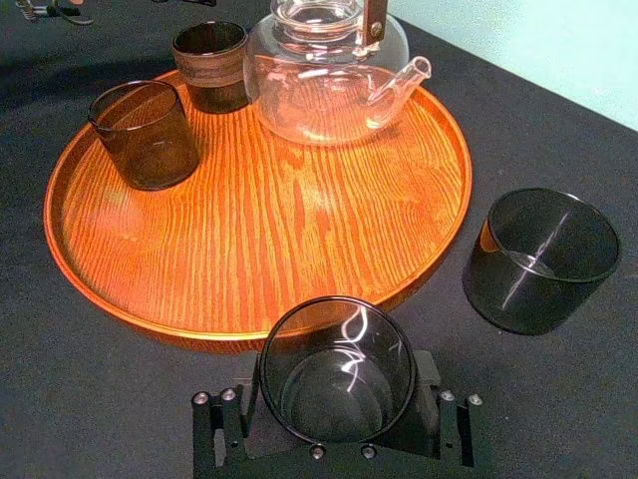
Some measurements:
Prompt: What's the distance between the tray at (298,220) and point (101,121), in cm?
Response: Best guess: 17 cm.

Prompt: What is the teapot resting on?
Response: The teapot is on the round wooden tray.

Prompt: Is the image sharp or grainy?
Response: Somewhat grainy

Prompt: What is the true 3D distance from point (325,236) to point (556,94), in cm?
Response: About 28 cm, straight-line.

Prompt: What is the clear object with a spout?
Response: A glass teapot

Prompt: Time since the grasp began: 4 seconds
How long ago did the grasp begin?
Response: The grasp began 4 seconds ago.

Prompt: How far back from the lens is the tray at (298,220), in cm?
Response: Around 29 cm.

